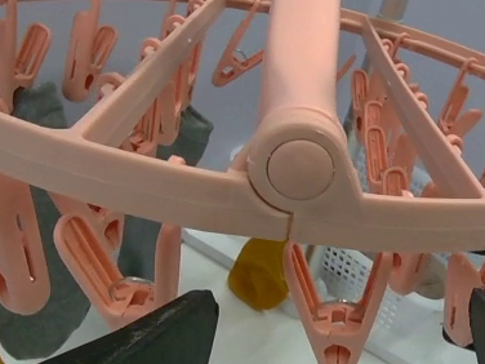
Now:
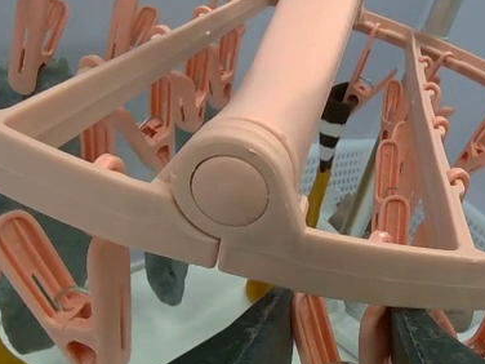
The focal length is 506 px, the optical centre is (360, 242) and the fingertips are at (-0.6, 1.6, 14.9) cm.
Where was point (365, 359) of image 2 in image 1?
[374, 296]
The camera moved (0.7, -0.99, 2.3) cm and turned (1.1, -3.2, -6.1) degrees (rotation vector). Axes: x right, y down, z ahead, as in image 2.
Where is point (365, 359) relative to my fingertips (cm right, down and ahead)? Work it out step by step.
In image 1: (374, 296)
Lens distortion: small
Without the rotation = (374, 296) rotated by (-1.1, 3.2, 6.1) degrees = (396, 309)
Parallax in y = 309 − 359 = -50 px
Pixels from centre = 309 − 242 = 67 px
Depth = (focal length × move down − pixels from centre × move ahead) ÷ parallax = (506 × (-0.99) − 67 × 2.3) ÷ (-50) = (-500.94 − 154.1) ÷ (-50) = -655.04 ÷ (-50) = 13.1 cm
Right of the camera = (x − centre x) × depth ÷ focal length = (365 − 360) × 13.1 ÷ 506 = 0.1 cm
Down from the camera = (y − centre y) × depth ÷ focal length = (359 − 242) × 13.1 ÷ 506 = 3.0 cm
Offset = (right, down, depth) − fingertips = (0.1, 3.0, 13.1) − (-0.6, 1.6, 14.9) = (0.7, 1.4, -1.8) cm
Would the fingertips close on that exact spot? yes
